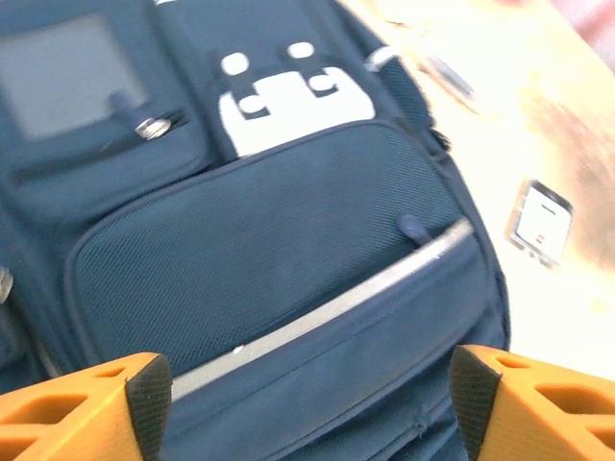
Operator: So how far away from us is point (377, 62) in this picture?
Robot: Roughly 33.3 cm.
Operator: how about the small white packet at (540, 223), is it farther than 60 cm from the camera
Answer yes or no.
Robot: no
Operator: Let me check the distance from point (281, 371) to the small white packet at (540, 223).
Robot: About 33.8 cm apart.
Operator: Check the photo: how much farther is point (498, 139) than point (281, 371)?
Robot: Roughly 23.8 cm farther from the camera.
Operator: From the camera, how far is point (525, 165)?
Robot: Its depth is about 42.2 cm.
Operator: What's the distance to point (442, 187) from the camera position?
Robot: About 25.1 cm.
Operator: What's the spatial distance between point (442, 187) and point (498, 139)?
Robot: About 23.1 cm.
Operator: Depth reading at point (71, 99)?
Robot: 24.1 cm, roughly.
